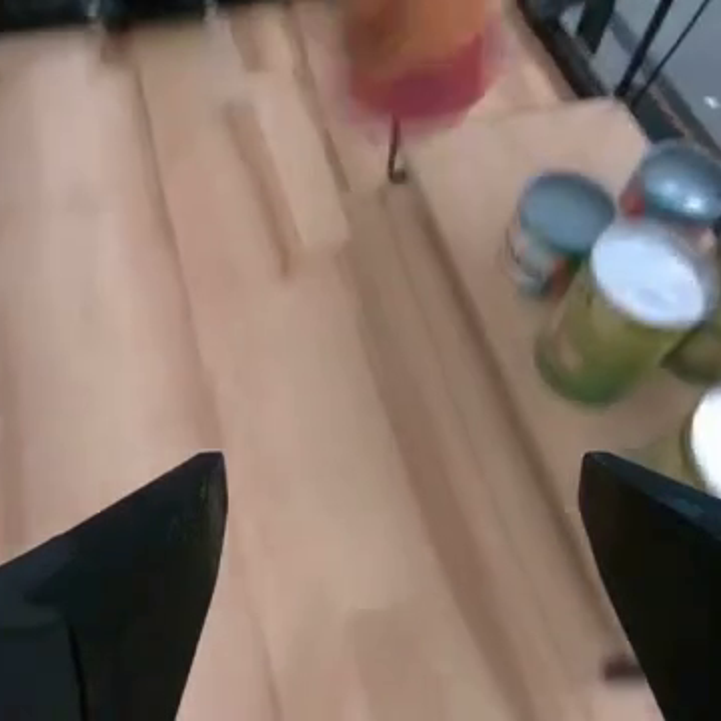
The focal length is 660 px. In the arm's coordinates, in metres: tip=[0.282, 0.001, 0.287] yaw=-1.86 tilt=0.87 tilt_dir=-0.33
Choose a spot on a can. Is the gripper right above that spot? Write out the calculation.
Can: pixel (639, 299)
Where the gripper would land: (345, 657)
Gap right in the picture ≈ 0.142 m
Gap up in the picture ≈ 0.156 m
Picture right, in the arm's axes = (cos(yaw), sin(yaw)) = (cos(-1.86), sin(-1.86)) = (-0.285, -0.958)
Picture up, in the arm's axes = (-sin(yaw), cos(yaw)) = (0.958, -0.285)
Move = gap right * picture right + gap up * picture up = 0.142 * (-0.285, -0.958) + 0.156 * (0.958, -0.285) = (0.109, -0.180) m
Goal = tip + move = (0.282, 0.001) + (0.109, -0.180) = (0.391, -0.179) m
Distance to move = sqrt(0.109^2 + (-0.180)^2) = 0.210 m
Lined up (within 0.02 m)? 0.210 >= 0.02, so no
